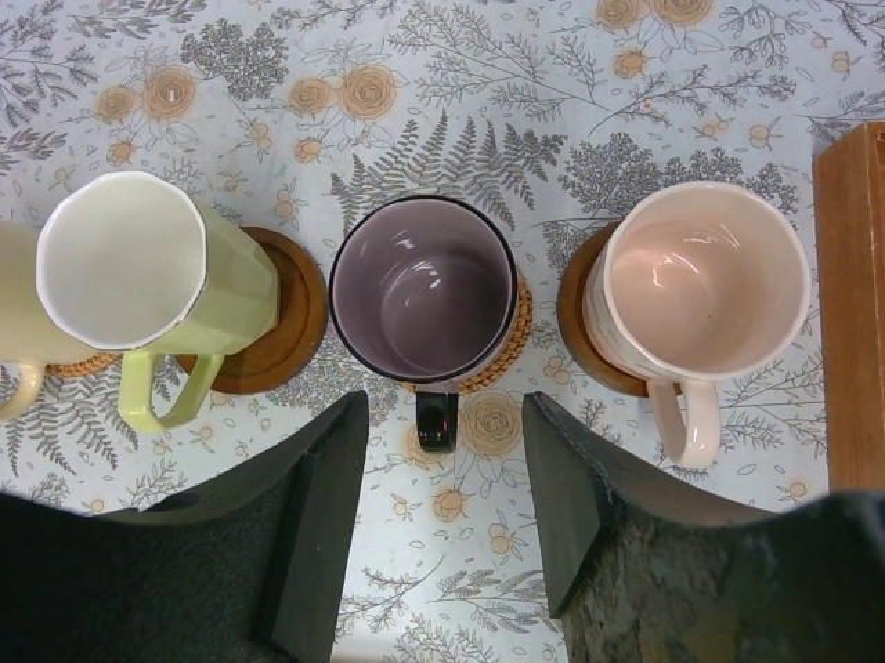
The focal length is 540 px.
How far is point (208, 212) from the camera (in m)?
0.251
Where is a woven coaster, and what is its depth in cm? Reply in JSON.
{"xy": [78, 372], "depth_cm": 36.0}
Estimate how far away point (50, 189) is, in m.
0.385
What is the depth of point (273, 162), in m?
0.369
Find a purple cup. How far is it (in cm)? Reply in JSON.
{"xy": [422, 282], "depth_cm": 33.5}
